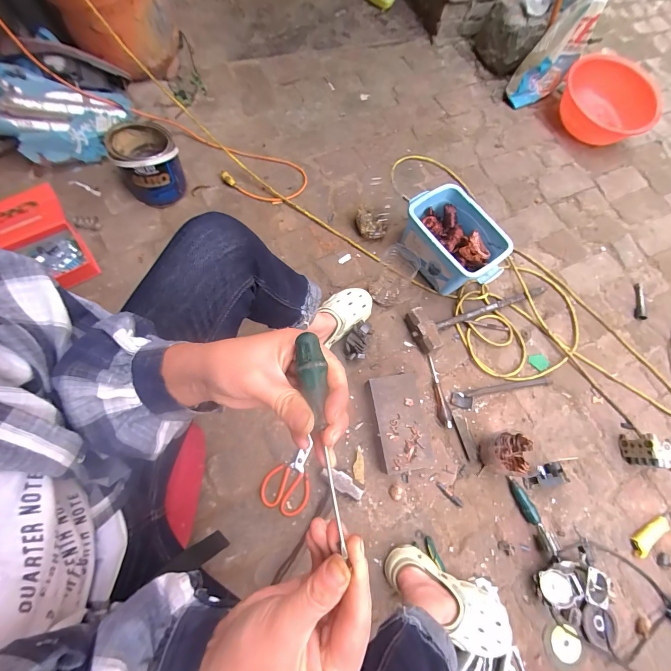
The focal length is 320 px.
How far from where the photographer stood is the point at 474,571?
2.408ft

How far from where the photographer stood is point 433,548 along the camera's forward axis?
0.737 m

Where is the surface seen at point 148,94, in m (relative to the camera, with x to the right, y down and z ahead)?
(-0.558, -0.717, 0.960)

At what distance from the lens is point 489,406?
2.860ft

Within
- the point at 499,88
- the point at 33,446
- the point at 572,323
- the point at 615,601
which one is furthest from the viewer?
the point at 499,88

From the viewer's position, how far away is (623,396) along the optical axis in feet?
3.015

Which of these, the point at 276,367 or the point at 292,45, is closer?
the point at 276,367

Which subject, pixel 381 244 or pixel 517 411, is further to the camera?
pixel 381 244

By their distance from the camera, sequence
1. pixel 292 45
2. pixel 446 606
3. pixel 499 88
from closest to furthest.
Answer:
pixel 446 606 < pixel 292 45 < pixel 499 88

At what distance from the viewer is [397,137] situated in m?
1.156

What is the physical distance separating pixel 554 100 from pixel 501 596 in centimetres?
169.4

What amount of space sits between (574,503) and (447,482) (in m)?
0.323

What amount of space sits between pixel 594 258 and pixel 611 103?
0.653 meters

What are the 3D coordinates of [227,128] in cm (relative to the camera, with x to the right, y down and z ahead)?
(-34.5, -66.0, 102.8)

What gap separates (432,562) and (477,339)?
57.4 cm

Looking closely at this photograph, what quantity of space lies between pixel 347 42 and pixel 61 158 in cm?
103.1

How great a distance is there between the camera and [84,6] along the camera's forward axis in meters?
0.738

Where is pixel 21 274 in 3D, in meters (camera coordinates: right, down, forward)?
(-0.288, -0.056, 0.296)

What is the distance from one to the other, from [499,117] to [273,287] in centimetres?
131.8

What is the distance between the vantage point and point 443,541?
29.72 inches

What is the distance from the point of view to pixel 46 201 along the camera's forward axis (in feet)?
2.817

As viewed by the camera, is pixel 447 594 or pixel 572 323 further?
pixel 572 323

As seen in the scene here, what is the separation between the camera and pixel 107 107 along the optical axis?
85.5 cm
